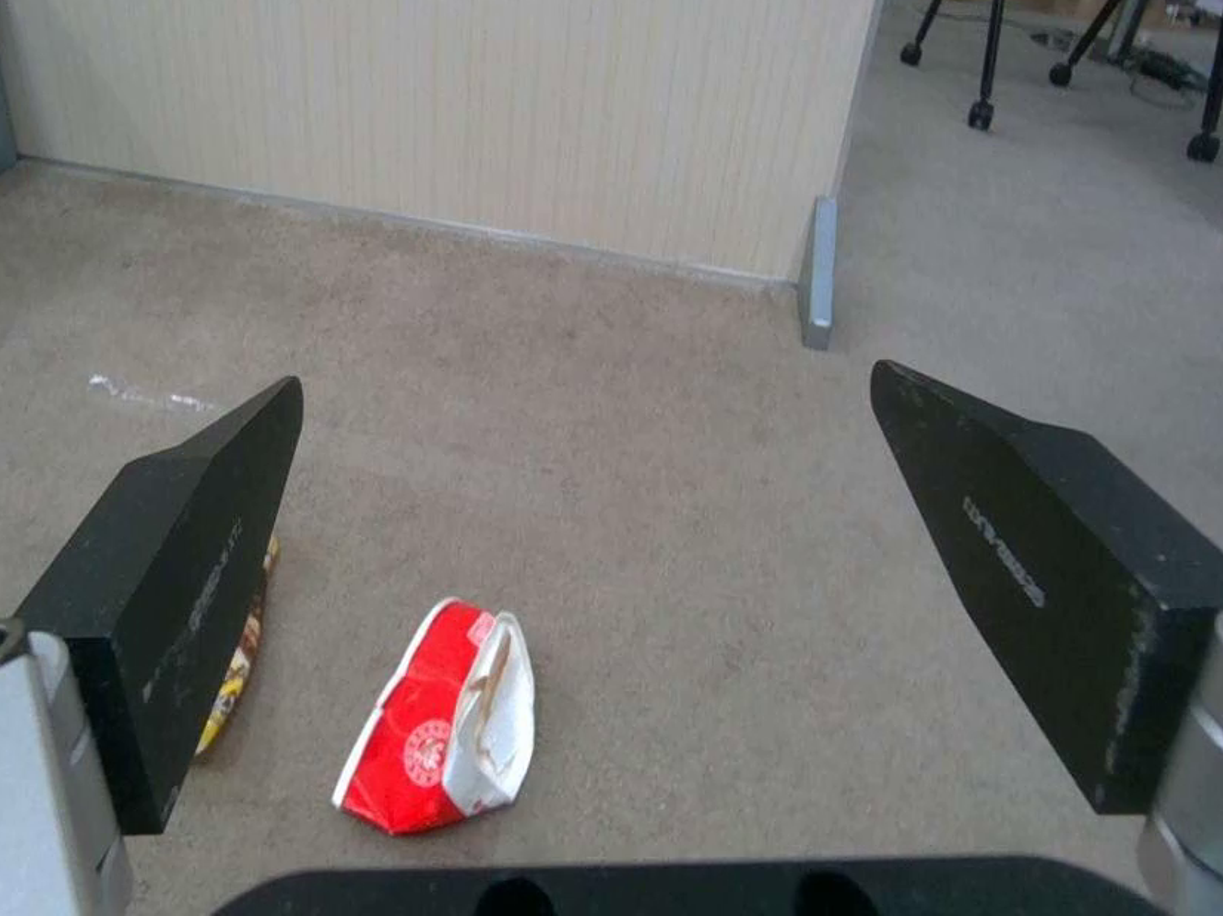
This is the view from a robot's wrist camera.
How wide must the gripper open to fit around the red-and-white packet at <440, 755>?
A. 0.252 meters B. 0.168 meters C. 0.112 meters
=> C.
